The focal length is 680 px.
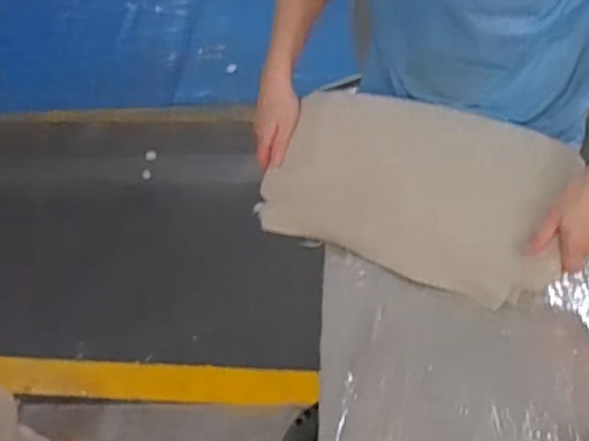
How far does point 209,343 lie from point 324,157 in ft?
3.62

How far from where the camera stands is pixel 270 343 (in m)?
2.01

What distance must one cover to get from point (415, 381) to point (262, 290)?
118.9 centimetres

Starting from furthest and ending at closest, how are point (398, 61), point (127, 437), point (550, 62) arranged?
point (127, 437), point (398, 61), point (550, 62)

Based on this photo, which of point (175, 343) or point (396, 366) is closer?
point (396, 366)

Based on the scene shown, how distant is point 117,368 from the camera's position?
183.0 centimetres

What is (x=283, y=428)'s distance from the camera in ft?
5.43

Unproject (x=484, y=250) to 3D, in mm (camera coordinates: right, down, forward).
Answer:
(260, 40, 937)

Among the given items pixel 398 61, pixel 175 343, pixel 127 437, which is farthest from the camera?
pixel 175 343

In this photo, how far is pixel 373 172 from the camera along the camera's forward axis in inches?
40.07

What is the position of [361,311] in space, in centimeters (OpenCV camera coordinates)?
(9.3, 12.6, 94.1)

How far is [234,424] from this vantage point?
5.554 feet

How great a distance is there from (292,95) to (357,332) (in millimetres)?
375

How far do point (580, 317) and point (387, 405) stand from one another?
0.29m

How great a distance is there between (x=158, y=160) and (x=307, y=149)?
1.66 meters

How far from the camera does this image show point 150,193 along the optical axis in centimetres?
227.3

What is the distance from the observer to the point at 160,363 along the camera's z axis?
1.88 meters

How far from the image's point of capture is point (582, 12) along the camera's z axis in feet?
2.93

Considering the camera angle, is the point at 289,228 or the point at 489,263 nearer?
the point at 489,263

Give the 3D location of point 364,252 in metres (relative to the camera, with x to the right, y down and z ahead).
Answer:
(0.103, 0.047, 1.007)

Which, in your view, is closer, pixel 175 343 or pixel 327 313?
pixel 327 313

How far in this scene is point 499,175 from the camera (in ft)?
3.08

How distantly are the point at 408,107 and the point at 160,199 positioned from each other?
1397 mm
